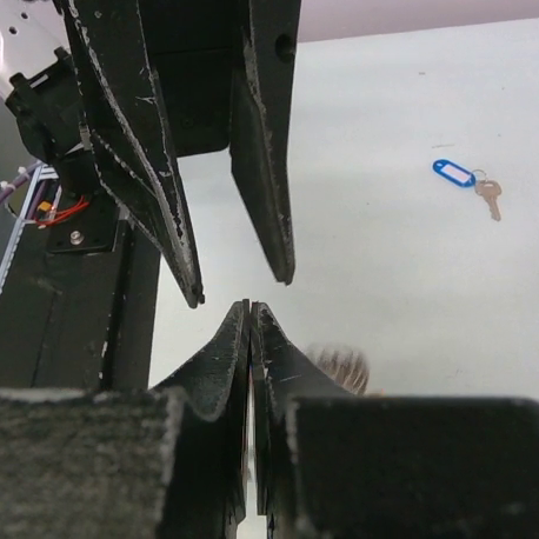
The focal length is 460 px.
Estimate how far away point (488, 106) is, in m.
0.544
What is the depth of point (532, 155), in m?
0.492
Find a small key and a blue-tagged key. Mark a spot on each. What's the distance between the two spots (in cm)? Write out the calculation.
Small key: pixel (488, 188), depth ~ 47.2 cm
Blue-tagged key: pixel (446, 168), depth ~ 49.2 cm
Offset in the image plane ~ 4.3 cm
Depth offset = 49.2 - 47.2 = 2.0 cm
Total distance = sqrt(offset in the image plane**2 + depth offset**2) = sqrt(4.3**2 + 2.0**2) = 4.7 cm
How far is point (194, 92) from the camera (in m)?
0.184
